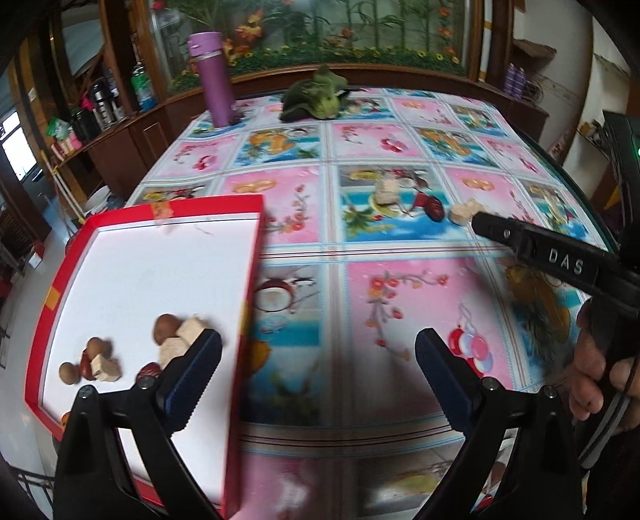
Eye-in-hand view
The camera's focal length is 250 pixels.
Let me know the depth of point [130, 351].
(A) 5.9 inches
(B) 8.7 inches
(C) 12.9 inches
(A)
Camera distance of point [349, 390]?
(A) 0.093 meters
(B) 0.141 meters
(B)
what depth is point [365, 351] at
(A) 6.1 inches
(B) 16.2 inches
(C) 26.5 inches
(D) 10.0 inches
(A)
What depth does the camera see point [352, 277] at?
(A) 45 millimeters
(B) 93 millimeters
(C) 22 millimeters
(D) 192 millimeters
(D)
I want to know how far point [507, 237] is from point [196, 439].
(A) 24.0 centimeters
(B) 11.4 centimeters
(A)
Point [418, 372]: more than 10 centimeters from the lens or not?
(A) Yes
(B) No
(A)
